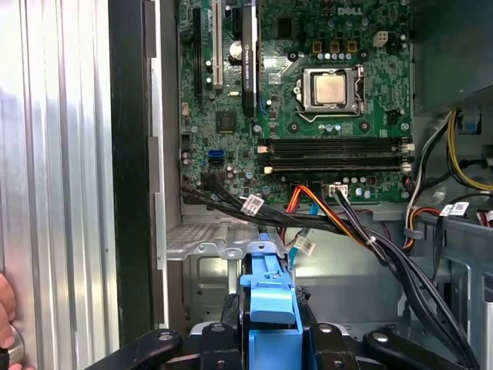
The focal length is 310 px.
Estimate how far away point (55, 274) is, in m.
0.34
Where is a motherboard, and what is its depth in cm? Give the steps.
Position in the image: (295, 86)
Endpoints: (181, 101), (410, 101)
Size in pixels = 410 - 181 = 229 px
Real size ≈ 24.2 cm
Depth = focal length * real size / size in pixels = 310 * 24.2 / 229 = 32.8 cm
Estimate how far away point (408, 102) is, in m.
0.32
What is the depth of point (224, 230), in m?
0.26
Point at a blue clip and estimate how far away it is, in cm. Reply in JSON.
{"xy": [269, 283], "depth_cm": 13.6}
